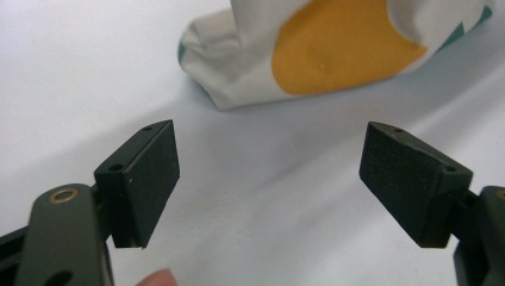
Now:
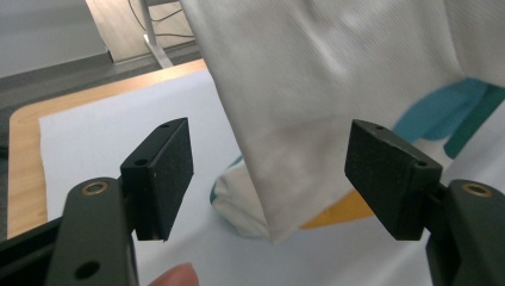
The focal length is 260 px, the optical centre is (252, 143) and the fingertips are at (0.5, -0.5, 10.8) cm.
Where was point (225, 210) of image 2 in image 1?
[197, 71]
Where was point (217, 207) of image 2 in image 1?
[188, 68]
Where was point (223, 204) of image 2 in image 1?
[193, 63]
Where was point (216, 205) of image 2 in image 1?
[186, 65]
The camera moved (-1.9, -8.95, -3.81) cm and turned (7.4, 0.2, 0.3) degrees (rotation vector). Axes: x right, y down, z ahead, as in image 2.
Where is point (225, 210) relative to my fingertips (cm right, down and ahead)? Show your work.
Same point in image 1: (197, 71)
Lens distortion: small
Without the rotation = (197, 71) rotated by (-7.4, -0.2, -0.3) degrees = (197, 106)
Parallax in y = 106 - 210 = -104 px
Pixels from centre = 106 - 143 = -37 px
Depth = (focal length × move down - pixels from centre × move ahead) / parallax = (260 × (-8.95) - (-37) × (-3.81)) / (-104) = (-2327 - 140.97) / (-104) = -2467.97 / (-104) = 23.7 cm
Right of the camera = (x - centre x) × depth / focal length = (225 - 252) × 23.7 / 260 = -2.5 cm
Down from the camera = (y - centre y) × depth / focal length = (210 - 143) × 23.7 / 260 = 6.1 cm
From the fingertips = (right, down, depth) - fingertips = (-2.5, 6.1, 23.7) - (0.5, -0.5, 10.8) = (-3.0, 6.6, 12.9) cm
Between the fingers? no
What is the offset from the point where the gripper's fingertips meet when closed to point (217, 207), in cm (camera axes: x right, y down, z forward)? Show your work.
Same point in image 1: (188, 68)
Lens distortion: small
Without the rotation = (188, 68) rotated by (-7.4, -0.2, -0.3) degrees = (189, 104)
Parallax in y = 104 - 207 = -103 px
Pixels from centre = 104 - 143 = -39 px
Depth = (focal length × move down - pixels from centre × move ahead) / parallax = (260 × (-8.95) - (-39) × (-3.81)) / (-103) = (-2327 - 148.59) / (-103) = -2475.59 / (-103) = 24.0 cm
Right of the camera = (x - centre x) × depth / focal length = (217 - 252) × 24.0 / 260 = -3.2 cm
Down from the camera = (y - centre y) × depth / focal length = (207 - 143) × 24.0 / 260 = 5.9 cm
From the fingertips = (right, down, depth) - fingertips = (-3.2, 5.9, 24.0) - (0.5, -0.5, 10.8) = (-3.7, 6.4, 13.2) cm
Between the fingers? no
